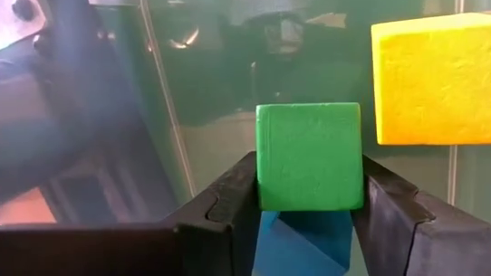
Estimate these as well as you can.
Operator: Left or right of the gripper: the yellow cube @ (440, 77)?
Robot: Right
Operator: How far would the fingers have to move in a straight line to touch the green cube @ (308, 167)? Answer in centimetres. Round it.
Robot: 3 cm
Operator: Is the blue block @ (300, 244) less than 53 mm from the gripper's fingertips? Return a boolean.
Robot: True
